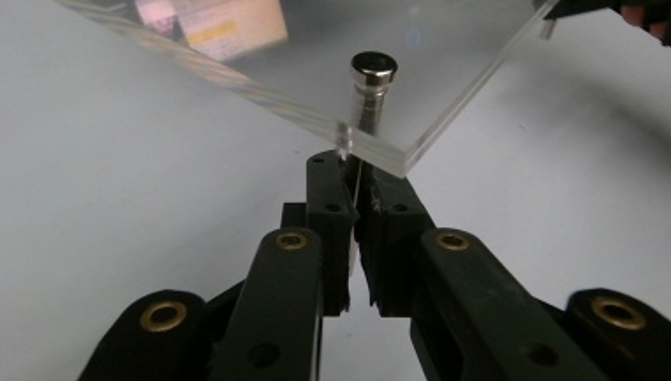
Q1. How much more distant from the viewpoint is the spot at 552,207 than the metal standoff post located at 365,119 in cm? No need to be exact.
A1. It's 12 cm deeper.

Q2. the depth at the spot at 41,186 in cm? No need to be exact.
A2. About 13 cm.

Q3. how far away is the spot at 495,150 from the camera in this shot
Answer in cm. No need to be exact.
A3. Looks like 22 cm.

